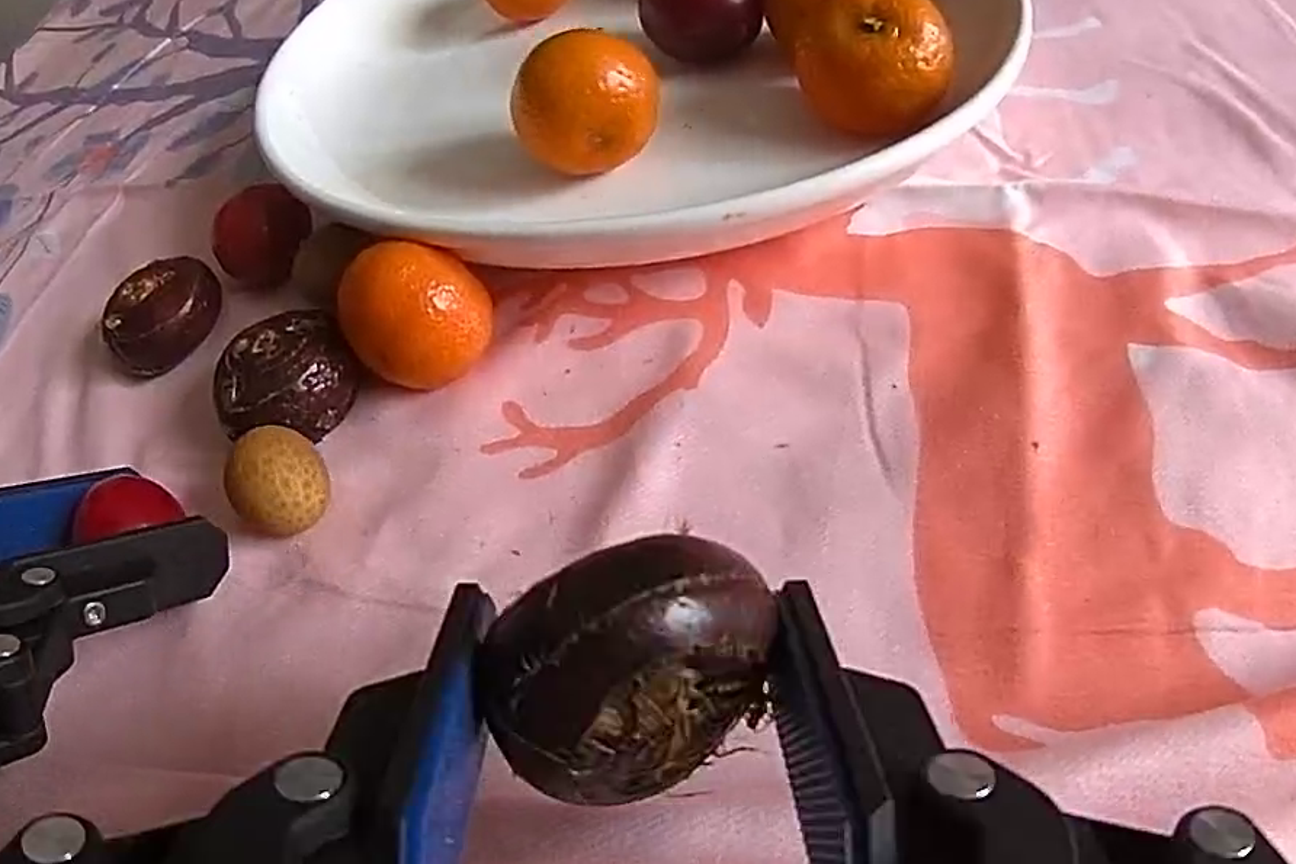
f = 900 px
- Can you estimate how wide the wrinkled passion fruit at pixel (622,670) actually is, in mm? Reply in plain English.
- The span of the wrinkled passion fruit at pixel (622,670) from edge to edge is 39 mm.
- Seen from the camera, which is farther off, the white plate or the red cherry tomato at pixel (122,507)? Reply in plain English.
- For the white plate versus the red cherry tomato at pixel (122,507), the deeper object is the white plate.
